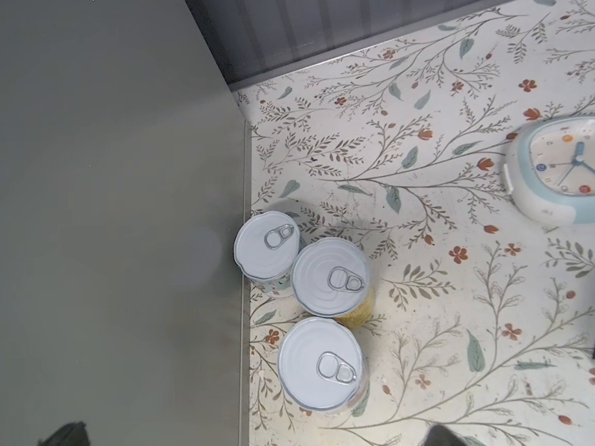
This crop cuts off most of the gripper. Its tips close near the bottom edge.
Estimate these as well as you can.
The distance from the fingertips to the clock is thirty-nine centimetres.
